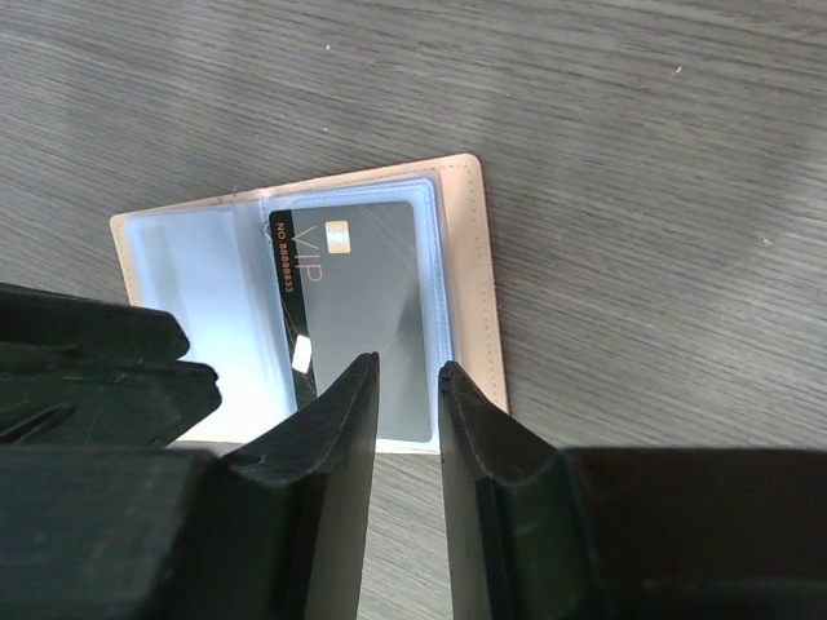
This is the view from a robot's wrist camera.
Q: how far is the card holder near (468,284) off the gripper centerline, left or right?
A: Right: 20 mm
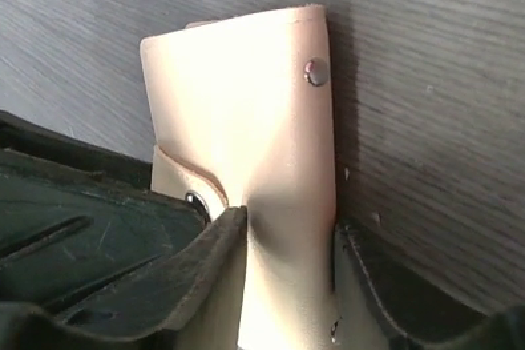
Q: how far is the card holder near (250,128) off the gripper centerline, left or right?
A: Left: 10 mm
